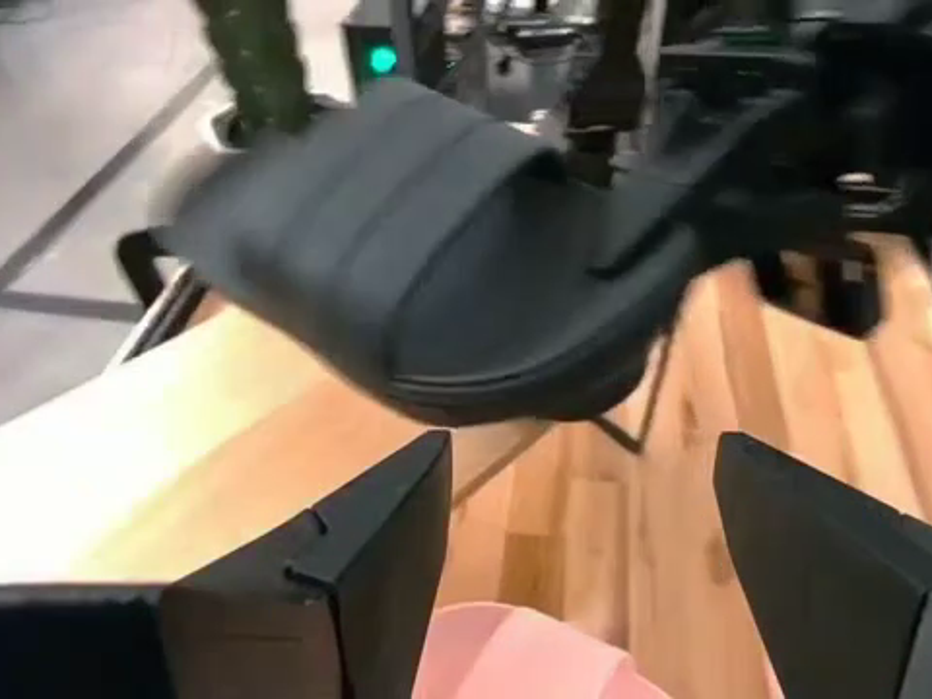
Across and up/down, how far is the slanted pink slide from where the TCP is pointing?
Slide 32 mm left and 239 mm down.

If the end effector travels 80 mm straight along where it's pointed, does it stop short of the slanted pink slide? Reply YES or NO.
YES

